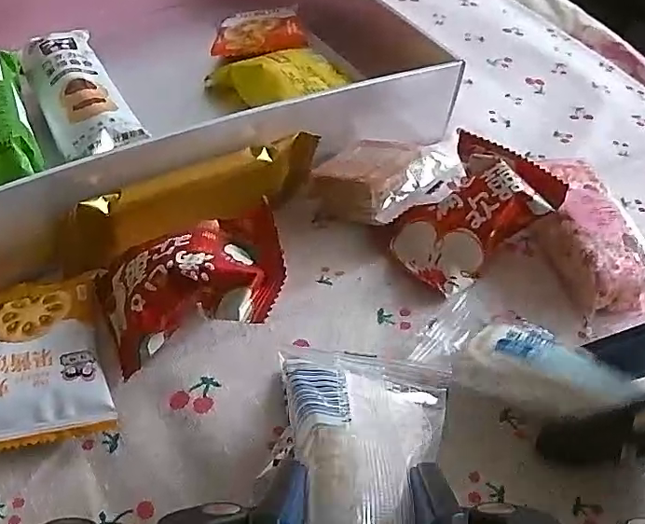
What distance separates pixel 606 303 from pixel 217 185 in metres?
0.157

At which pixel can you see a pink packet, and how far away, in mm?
(604, 253), 257 mm

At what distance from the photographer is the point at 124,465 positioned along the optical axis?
0.675 feet

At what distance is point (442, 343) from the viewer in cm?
24.5

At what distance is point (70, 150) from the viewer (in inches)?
10.78

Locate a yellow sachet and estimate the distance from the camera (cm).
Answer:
(284, 76), 31.8 cm

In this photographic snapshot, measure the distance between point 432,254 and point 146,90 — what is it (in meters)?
0.180

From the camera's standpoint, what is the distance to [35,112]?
0.996ft

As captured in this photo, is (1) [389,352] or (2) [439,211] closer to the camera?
(1) [389,352]

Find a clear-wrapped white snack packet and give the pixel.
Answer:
(352, 430)

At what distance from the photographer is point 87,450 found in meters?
0.208

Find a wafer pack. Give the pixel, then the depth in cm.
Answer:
(363, 182), 26.2 cm

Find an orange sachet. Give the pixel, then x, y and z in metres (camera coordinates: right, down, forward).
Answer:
(261, 34), at (-0.033, -0.122, 0.356)

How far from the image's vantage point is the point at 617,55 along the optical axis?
1.456 ft

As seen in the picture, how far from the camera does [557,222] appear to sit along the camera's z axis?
272mm

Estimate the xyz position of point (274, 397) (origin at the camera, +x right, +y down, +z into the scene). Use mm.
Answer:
(-16, 44, 226)

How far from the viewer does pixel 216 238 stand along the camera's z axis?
22.9 cm

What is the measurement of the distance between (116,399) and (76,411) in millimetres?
17

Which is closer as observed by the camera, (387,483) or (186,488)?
(387,483)

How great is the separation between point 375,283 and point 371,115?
7.9cm

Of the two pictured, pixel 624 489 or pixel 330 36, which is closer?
pixel 624 489

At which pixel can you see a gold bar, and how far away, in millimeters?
(196, 192), 255 millimeters

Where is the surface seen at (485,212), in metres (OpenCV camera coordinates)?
(0.063, -0.020, 0.264)
